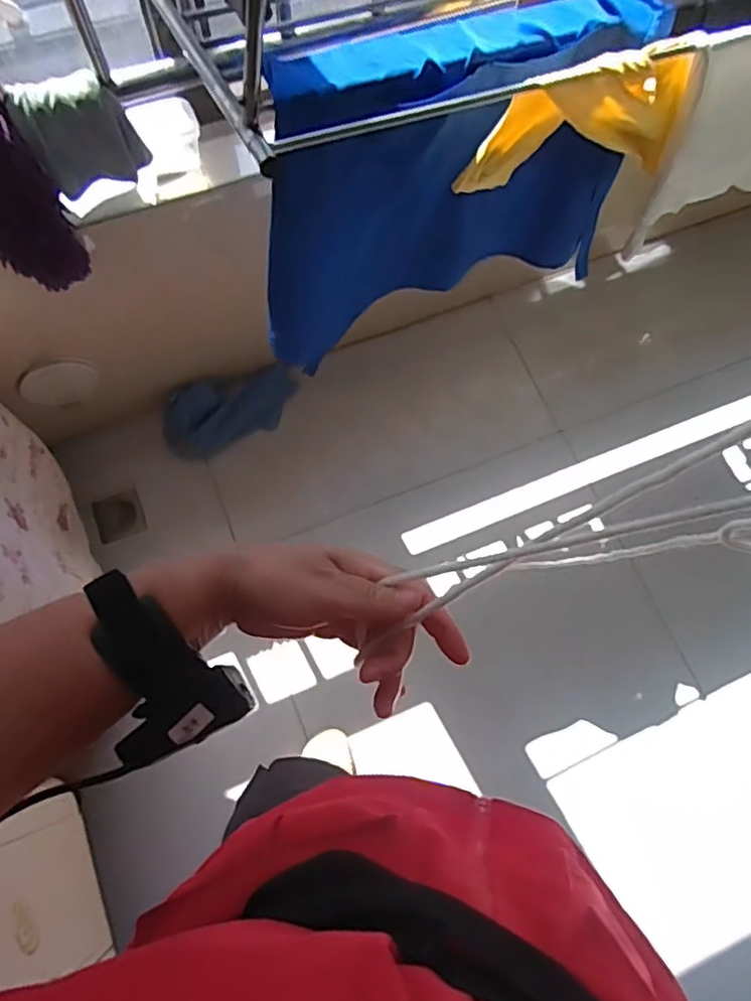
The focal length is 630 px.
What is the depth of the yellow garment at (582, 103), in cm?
71.6
